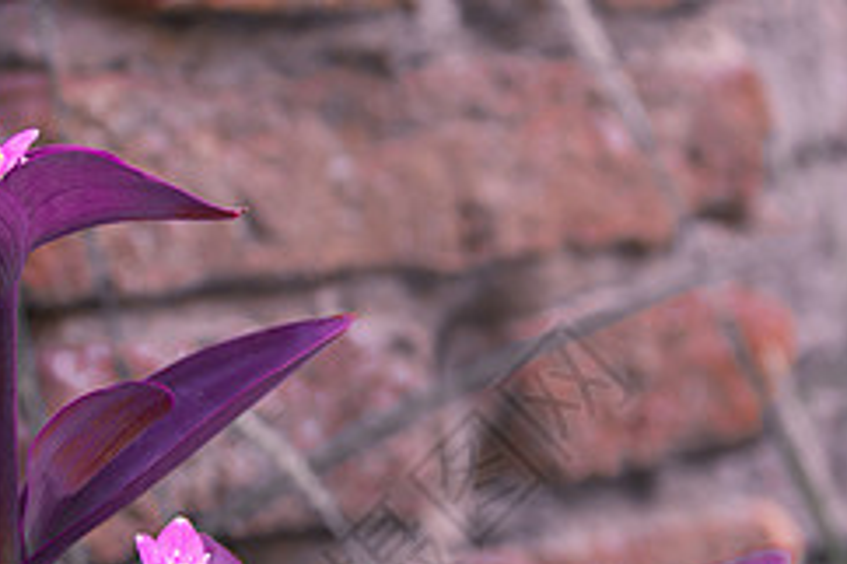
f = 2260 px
**Question:** Estimate the distance that separates pixel (89, 47) and pixel (530, 68).
A: 36 inches
B: 20 inches
C: 6 inches
D: 11 inches
**Answer:** C

**Question:** When you look at this picture and think about how far things are from the camera, which would you say is nearer, pixel (89, 47) or pixel (491, 204)?
A: pixel (89, 47)
B: pixel (491, 204)
**Answer:** A

**Question:** I'd like the distance from the camera to the red brick at (390, 159).
A: 25 inches
B: 49 inches
C: 35 inches
D: 17 inches
**Answer:** A

**Question:** Now determine: pixel (831, 418) or pixel (530, 68), which is farther from the camera?
A: pixel (831, 418)
B: pixel (530, 68)
**Answer:** A

**Question:** Distance between pixel (491, 204) and pixel (831, 418) please
A: 18 inches
B: 10 inches
C: 5 inches
**Answer:** B

